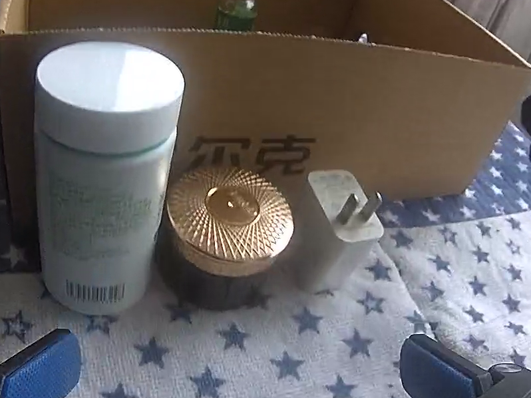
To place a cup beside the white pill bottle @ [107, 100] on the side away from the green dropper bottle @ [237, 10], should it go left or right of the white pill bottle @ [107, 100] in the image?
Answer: left
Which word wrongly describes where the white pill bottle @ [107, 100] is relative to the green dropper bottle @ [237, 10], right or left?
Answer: right
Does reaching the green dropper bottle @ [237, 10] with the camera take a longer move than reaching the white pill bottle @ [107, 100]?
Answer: yes
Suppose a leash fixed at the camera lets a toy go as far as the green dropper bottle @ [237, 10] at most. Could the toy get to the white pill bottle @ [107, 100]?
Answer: yes
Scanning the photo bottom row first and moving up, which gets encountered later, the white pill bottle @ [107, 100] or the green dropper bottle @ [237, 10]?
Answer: the green dropper bottle
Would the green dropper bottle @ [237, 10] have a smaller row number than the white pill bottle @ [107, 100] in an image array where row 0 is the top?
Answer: yes
